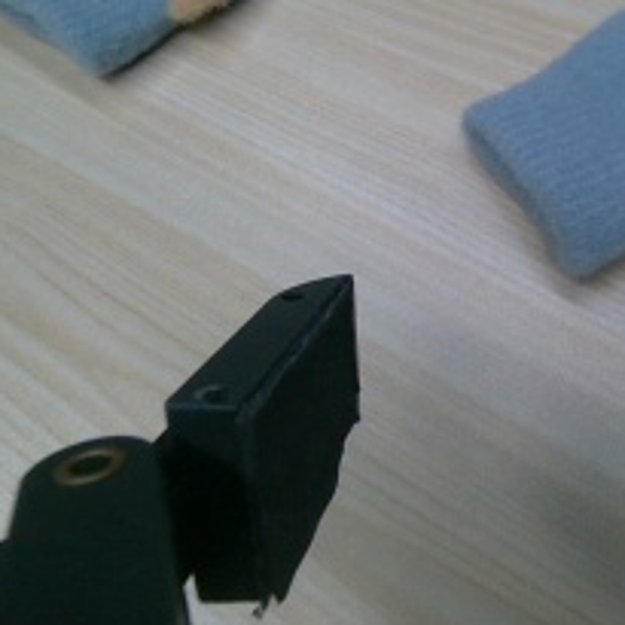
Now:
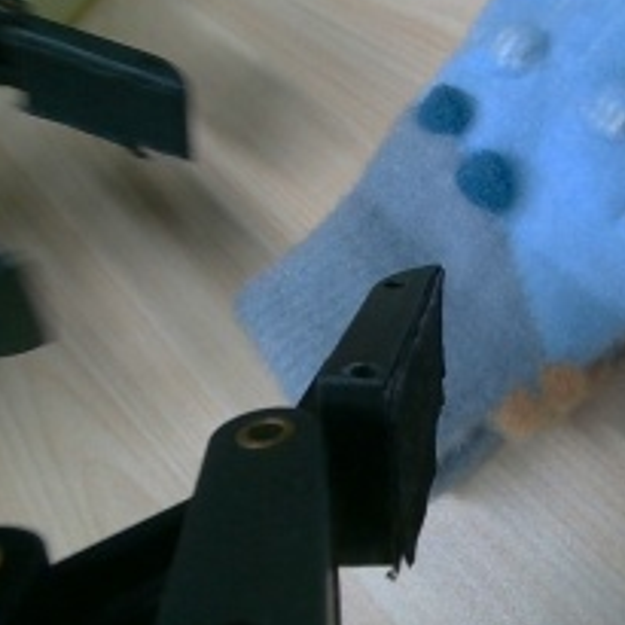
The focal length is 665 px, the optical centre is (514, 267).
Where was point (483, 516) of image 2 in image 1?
[139, 96]
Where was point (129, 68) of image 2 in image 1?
moved
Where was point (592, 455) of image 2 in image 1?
[225, 55]
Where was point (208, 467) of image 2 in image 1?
on the gripper
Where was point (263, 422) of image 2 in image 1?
on the gripper
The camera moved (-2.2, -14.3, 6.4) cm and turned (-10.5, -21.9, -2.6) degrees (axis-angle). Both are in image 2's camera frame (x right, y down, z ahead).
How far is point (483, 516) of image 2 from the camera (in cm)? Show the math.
Match in image 1: (139, 96)
Lens distortion: small
Without the rotation = (139, 96) rotated by (10.5, 21.9, 2.6) degrees = (424, -23)
Disparity in y = -23 - 516 = -539 px
Pixels from centre = -23 - 267 = -290 px
Depth = (focal length * move down - pixels from centre * move ahead) / disparity = (665 * (-14.3) - (-290) * 6.4) / (-539) = (-9509.5 - (-1856)) / (-539) = -7653.5 / (-539) = 14.2 cm
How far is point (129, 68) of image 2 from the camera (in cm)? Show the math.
Match in image 1: it moved, so can't triangulate
Depth by eye: about 15.3 cm
